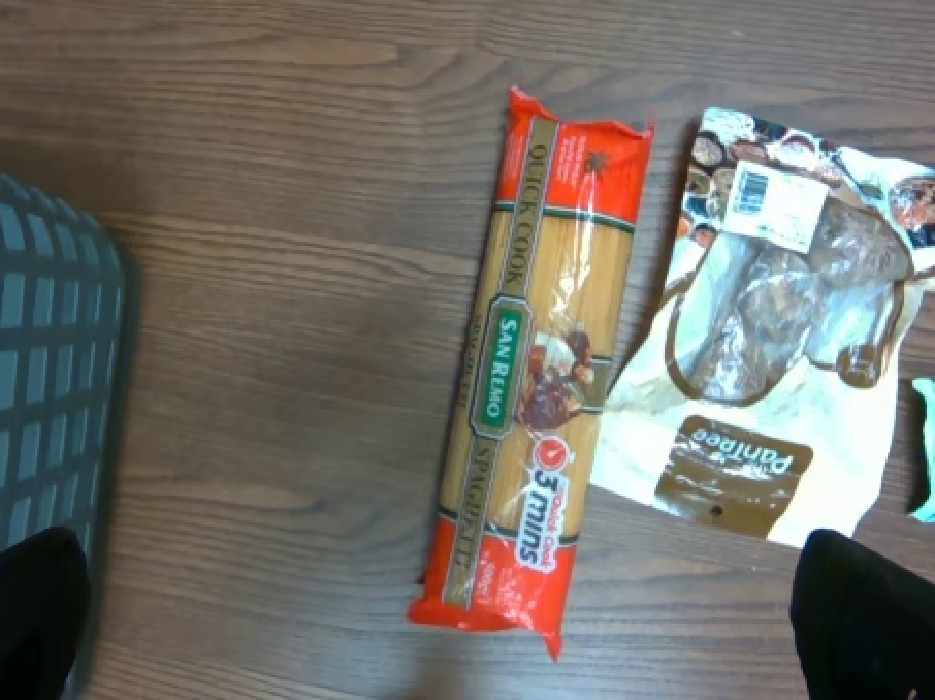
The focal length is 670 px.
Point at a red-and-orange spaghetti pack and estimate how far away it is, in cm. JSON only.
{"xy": [535, 378], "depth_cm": 36.9}
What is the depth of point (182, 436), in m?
0.430
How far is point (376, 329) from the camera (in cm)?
41.6
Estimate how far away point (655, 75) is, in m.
0.397
